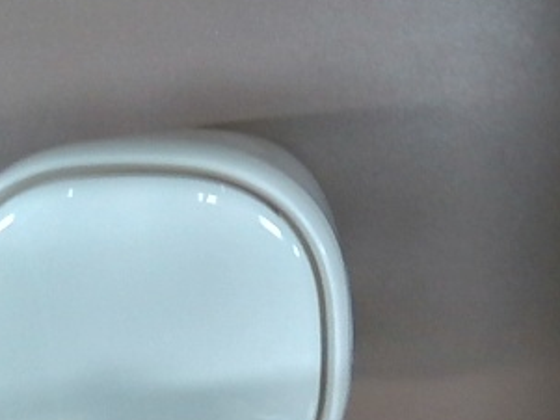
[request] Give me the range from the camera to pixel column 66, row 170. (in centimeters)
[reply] About 22.9 centimeters
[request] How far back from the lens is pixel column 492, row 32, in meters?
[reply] About 0.339 meters
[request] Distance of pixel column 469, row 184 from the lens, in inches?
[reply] About 13.9 inches
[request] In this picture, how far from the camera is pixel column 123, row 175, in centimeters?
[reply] About 22.7 centimeters
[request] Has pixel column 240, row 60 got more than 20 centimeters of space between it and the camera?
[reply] Yes
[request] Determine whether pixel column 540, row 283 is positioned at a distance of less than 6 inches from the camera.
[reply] No
